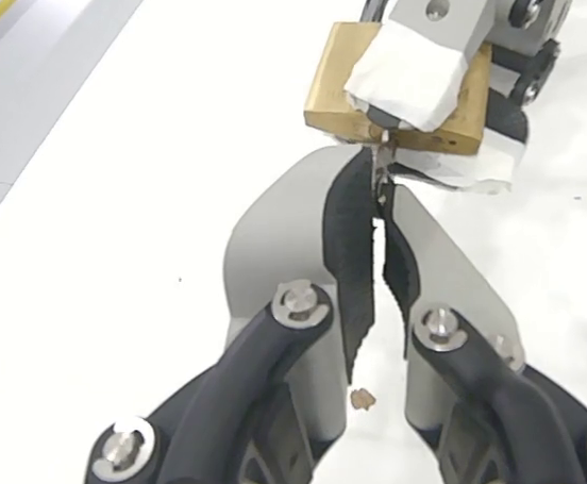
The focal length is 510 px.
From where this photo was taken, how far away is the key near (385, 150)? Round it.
Roughly 12 centimetres from the viewpoint.

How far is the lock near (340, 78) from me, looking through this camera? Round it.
Close to 12 centimetres.

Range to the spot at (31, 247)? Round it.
It's about 43 centimetres away.

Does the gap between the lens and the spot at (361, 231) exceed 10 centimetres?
Yes.

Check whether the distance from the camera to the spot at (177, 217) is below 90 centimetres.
Yes.

